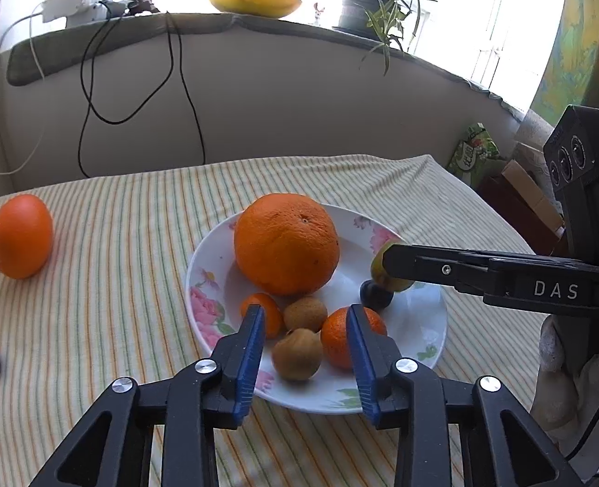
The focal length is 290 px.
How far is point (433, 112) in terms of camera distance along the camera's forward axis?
0.646 m

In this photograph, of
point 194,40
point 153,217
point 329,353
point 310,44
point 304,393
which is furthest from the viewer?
point 310,44

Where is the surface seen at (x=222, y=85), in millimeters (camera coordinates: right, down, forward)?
(-135, -273, 428)

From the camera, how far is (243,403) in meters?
0.074

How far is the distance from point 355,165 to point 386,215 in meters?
0.104

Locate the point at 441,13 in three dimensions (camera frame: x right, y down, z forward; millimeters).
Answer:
(799, -1310, 1069)

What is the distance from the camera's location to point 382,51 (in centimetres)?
46.9

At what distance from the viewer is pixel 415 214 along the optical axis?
331 millimetres

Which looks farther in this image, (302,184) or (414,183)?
(414,183)

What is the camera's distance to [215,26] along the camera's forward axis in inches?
13.64

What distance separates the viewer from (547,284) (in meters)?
0.076

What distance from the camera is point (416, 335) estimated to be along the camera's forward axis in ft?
0.562

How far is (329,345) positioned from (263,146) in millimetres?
478

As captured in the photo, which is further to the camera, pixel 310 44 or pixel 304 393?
pixel 310 44

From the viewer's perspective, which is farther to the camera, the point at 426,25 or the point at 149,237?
the point at 426,25

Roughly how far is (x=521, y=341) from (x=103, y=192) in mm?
456

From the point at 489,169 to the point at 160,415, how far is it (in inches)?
37.14

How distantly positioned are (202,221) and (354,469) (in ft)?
0.755

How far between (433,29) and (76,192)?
1.796 metres

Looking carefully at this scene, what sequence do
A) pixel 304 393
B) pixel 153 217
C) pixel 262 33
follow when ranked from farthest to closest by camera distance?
pixel 262 33 > pixel 153 217 > pixel 304 393

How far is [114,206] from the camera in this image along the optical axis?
0.791ft

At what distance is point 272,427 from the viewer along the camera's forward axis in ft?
0.440

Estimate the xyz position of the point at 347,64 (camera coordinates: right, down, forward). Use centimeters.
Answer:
(9.4, -35.7, 48.2)
